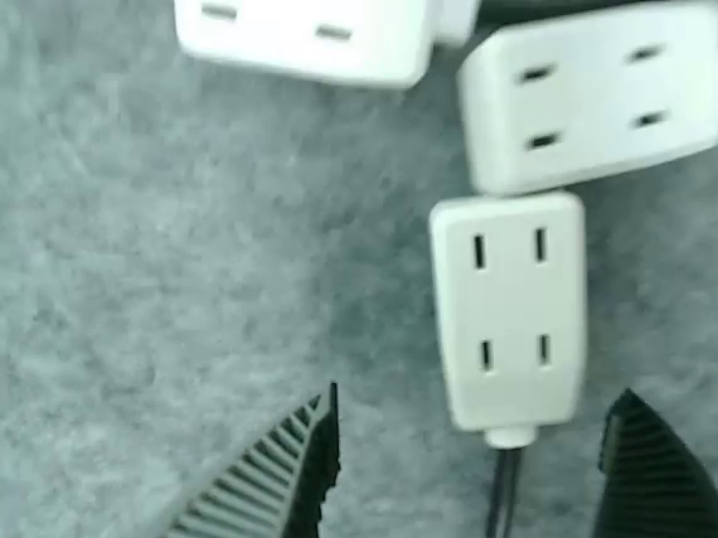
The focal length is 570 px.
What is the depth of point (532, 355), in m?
0.116
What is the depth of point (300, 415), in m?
0.112
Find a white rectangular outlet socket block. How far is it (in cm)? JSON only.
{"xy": [508, 255], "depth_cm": 11.2}
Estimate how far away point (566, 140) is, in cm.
10.9
